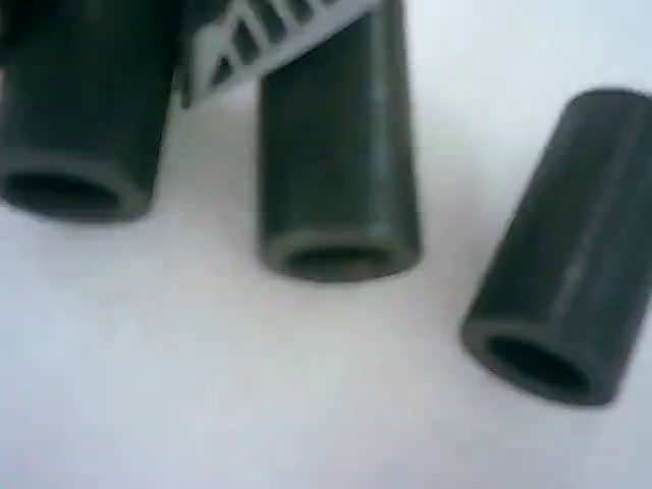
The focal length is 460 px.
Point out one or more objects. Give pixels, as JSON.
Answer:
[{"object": "black cylindrical sleeves", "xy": [341, 153]}]

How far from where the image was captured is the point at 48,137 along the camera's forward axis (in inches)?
3.88
